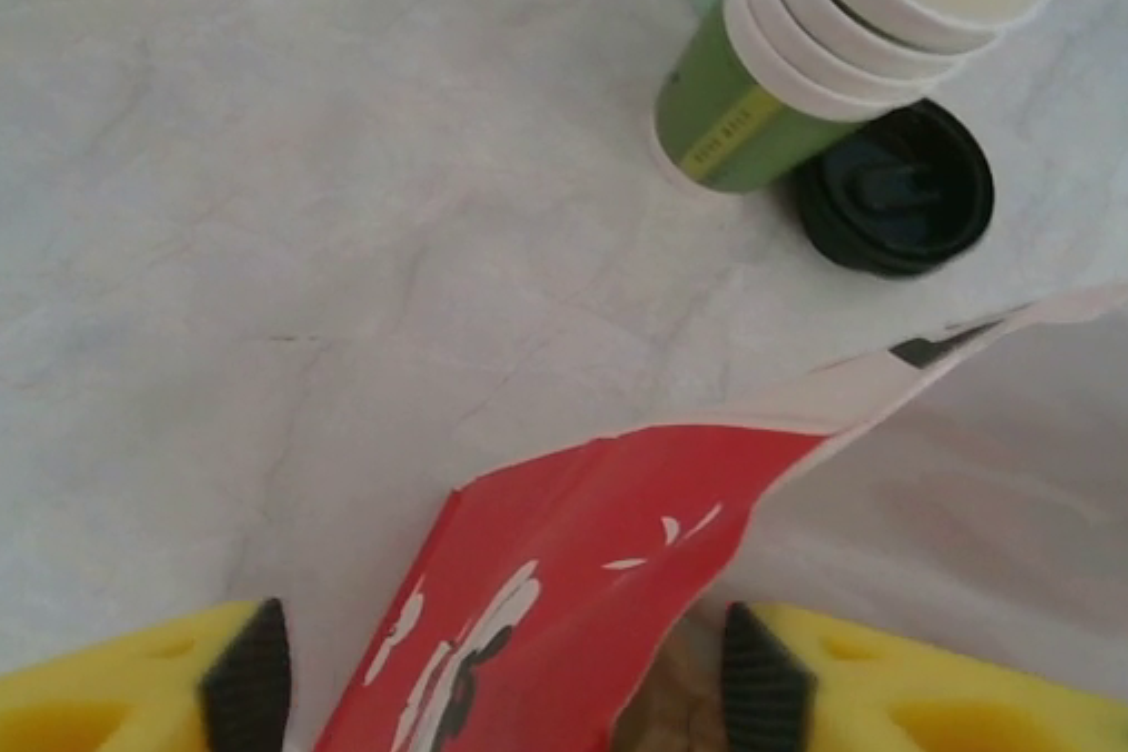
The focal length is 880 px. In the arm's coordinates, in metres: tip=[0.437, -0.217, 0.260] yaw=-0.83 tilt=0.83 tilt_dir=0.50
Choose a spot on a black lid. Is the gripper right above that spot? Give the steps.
Black lid: pixel (895, 203)
Where the gripper would land: (339, 639)
Error right in the image: about 0.243 m
Error up in the image: about 0.187 m
Image right, in the arm's axes = (cos(yaw), sin(yaw)) = (cos(-0.83), sin(-0.83)) = (0.675, -0.738)
Image up, in the arm's axes = (-sin(yaw), cos(yaw)) = (0.738, 0.675)
Move = error right * image right + error up * image up = 0.243 * (0.675, -0.738) + 0.187 * (0.738, 0.675) = (0.302, -0.053) m
Target = tip + move = (0.437, -0.217) + (0.302, -0.053) = (0.739, -0.270) m
Distance to move = sqrt(0.302^2 + (-0.053)^2) = 0.307 m
Lined up (within 0.02 m)? 0.307 >= 0.02, so no
